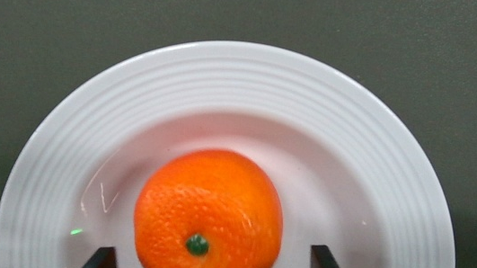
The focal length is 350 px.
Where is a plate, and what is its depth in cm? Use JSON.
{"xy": [355, 180], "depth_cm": 16.8}
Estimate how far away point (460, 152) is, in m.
0.187
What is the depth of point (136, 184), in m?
0.183
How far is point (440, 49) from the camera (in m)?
0.181
